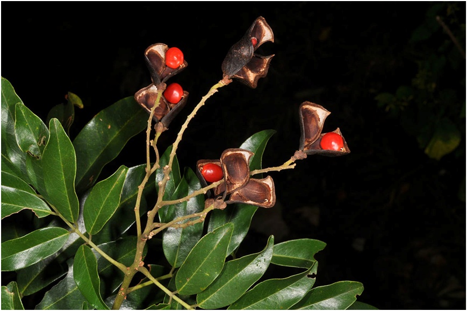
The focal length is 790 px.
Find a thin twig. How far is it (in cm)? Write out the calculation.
Position in the image: (451, 36)
Edge pixels: (437, 16), (465, 58)
Apparent size = √((465 - 437)² + (58 - 16)²) = 50 px
True size ≈ 4.1 cm
Depth = focal length · true size / apparent size = 790 · 4.1 / 50 = 64.8 cm
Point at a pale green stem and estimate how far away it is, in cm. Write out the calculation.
Position in the image: (147, 165)
Edge pixels: (137, 237), (158, 90)
Apparent size = √((158 - 137)² + (237 - 90)²) = 148 px
True size ≈ 6.4 cm
Depth = focal length · true size / apparent size = 790 · 6.4 / 148 = 34.2 cm
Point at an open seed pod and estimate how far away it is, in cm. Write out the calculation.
Position in the image: (246, 56)
Edge pixels: (238, 78), (265, 19)
Apparent size = √((265 - 238)² + (78 - 19)²) = 65 px
True size ≈ 2.7 cm
Depth = focal length · true size / apparent size = 790 · 2.7 / 65 = 32.8 cm
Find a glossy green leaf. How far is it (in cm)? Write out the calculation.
Position in the image: (242, 209)
Edge pixels: (228, 253), (263, 131)
Apparent size = √((263 - 228)² + (253 - 131)²) = 127 px
True size ≈ 6.2 cm
Depth = focal length · true size / apparent size = 790 · 6.2 / 127 = 38.6 cm
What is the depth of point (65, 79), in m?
0.663
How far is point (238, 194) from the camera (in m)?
0.326
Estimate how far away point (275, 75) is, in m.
0.745
